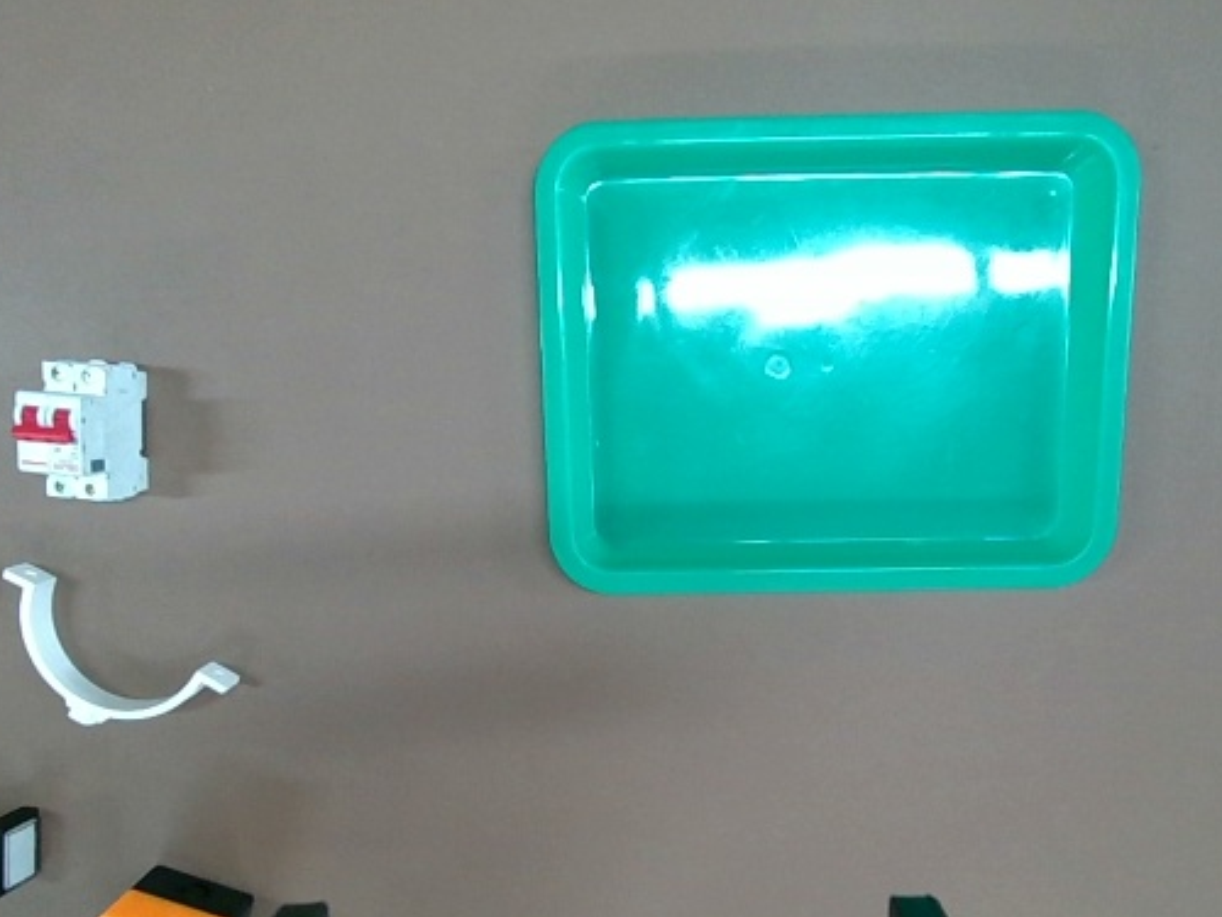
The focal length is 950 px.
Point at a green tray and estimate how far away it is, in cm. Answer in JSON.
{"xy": [839, 336], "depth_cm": 55.7}
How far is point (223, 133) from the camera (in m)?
0.543
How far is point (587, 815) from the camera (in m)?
0.620
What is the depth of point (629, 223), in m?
0.547
